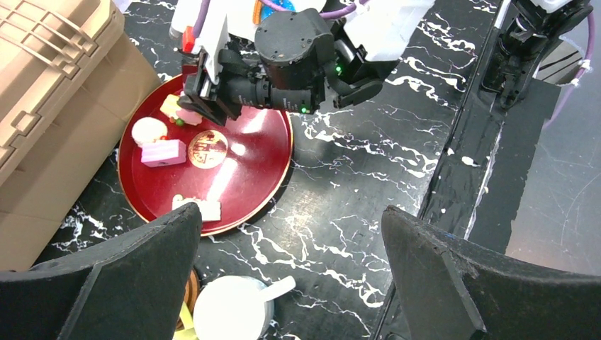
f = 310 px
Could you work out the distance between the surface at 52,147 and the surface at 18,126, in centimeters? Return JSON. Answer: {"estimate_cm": 7.0}
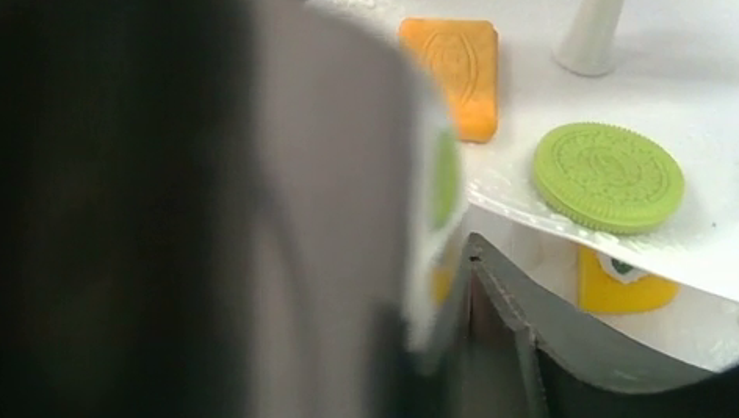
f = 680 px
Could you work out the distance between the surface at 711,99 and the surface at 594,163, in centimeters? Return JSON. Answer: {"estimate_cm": 6.9}
